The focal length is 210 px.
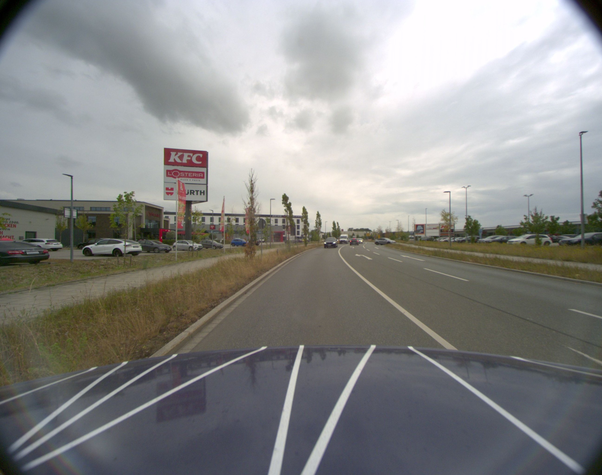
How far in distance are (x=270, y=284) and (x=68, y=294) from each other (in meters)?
5.76

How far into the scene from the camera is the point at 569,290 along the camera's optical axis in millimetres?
6867

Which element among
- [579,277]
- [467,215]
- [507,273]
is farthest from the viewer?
[467,215]

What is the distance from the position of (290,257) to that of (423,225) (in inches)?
1687

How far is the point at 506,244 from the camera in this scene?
2620 centimetres

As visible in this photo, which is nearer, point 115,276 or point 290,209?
point 115,276

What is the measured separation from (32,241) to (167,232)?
20.9 metres

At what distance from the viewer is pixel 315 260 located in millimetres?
15963

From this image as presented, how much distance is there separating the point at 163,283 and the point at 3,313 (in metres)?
2.94

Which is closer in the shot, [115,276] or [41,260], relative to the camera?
[115,276]

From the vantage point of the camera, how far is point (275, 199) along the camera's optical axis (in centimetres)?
3056

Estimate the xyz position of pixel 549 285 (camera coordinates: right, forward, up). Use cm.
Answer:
(875, 749, -163)

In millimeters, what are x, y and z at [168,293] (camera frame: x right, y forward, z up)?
(-3772, 5961, -1503)

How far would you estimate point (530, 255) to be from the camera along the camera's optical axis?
51.4 feet

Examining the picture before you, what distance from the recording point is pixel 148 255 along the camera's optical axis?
2042 centimetres

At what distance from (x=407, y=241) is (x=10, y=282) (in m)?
60.0

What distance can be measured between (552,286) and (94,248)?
2934 centimetres

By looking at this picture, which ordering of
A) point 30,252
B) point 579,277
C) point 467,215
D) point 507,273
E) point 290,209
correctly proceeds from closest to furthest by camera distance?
point 579,277 → point 507,273 → point 30,252 → point 290,209 → point 467,215

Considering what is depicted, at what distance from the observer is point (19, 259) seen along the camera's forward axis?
1170 centimetres

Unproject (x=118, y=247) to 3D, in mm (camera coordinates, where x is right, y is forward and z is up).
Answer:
(-16021, 18416, -659)

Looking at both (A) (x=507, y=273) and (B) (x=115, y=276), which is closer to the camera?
(B) (x=115, y=276)

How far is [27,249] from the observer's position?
40.0ft

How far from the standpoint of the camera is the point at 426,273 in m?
9.84
